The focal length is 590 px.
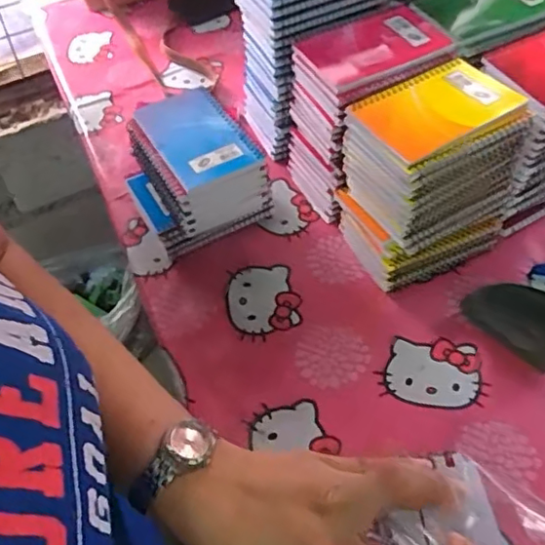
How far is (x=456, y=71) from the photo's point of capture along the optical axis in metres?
0.538

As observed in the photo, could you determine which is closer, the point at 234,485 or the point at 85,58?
the point at 234,485

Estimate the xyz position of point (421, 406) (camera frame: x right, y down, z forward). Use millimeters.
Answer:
(129, 115, 533)

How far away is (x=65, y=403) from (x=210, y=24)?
29.34 inches

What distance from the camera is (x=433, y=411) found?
53.0cm

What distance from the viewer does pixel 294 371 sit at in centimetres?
55.2

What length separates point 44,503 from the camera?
0.236 meters

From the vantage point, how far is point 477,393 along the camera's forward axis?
538mm

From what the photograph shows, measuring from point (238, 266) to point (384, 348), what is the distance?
0.168m

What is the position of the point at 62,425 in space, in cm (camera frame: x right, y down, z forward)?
(-9.5, 6.8, 26.4)

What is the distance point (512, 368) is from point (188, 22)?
674mm

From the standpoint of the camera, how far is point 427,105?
0.514 metres

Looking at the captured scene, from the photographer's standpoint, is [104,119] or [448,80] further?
[104,119]

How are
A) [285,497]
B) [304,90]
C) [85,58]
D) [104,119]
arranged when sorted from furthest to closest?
[85,58], [104,119], [304,90], [285,497]

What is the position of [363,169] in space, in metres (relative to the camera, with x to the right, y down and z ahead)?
(0.081, -0.095, 0.536)

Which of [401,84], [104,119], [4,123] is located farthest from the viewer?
[4,123]

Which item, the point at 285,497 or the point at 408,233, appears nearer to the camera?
the point at 285,497

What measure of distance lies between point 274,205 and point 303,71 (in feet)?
0.503

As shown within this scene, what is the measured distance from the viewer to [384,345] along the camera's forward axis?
0.567 m

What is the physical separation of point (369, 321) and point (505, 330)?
12.1 centimetres

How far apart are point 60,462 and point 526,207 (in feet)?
1.754

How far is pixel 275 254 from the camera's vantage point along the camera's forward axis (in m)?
0.626

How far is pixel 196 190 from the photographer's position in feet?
1.758
